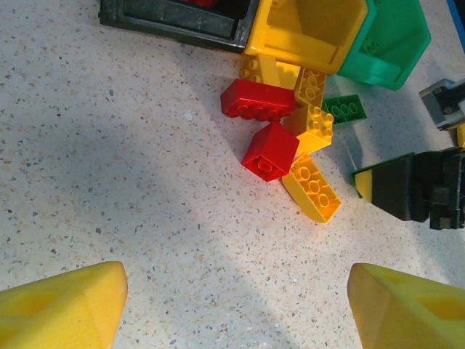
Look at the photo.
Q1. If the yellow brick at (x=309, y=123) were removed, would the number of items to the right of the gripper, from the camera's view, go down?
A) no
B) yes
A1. B)

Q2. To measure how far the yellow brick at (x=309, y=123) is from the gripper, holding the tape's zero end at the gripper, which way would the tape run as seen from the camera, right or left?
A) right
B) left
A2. A)

